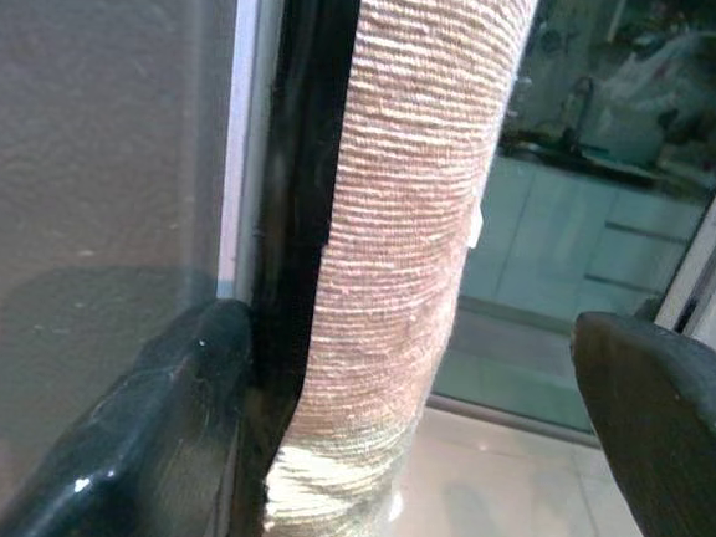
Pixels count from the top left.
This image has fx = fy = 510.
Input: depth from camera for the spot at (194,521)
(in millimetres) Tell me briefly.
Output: I'd estimate 73mm.
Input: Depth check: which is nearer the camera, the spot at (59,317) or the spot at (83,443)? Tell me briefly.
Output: Closer: the spot at (83,443)
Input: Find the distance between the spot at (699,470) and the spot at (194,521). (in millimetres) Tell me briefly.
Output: ~69mm
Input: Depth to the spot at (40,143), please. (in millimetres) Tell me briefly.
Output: Estimated at 85mm.
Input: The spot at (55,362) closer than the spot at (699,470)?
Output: No
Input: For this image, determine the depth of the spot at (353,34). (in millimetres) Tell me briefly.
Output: Close to 70mm.
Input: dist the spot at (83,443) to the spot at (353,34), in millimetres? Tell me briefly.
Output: Looks like 62mm.
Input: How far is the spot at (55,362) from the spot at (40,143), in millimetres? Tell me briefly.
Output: Approximately 47mm.
